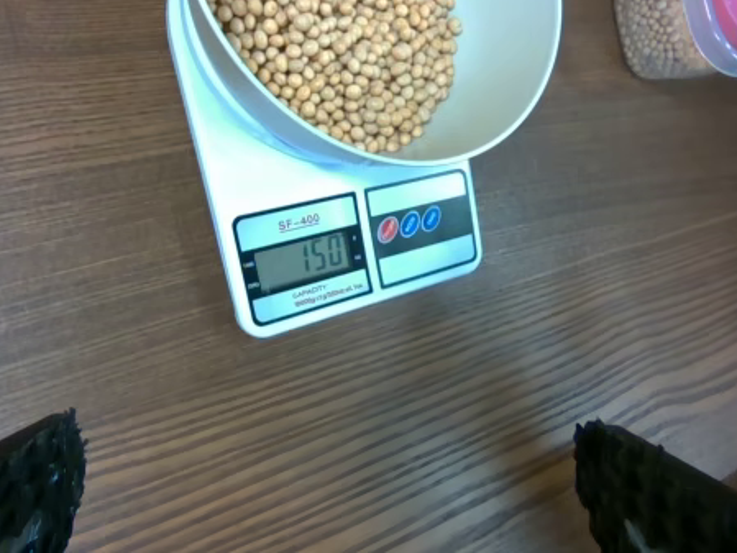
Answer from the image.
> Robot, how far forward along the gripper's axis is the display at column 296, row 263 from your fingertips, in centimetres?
17.0 centimetres
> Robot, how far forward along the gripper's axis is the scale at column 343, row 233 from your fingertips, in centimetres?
18.6 centimetres
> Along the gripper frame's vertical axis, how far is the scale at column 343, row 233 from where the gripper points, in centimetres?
down 3.9 centimetres
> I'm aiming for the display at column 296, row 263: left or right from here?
left
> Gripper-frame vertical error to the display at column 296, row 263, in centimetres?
down 4.8 centimetres
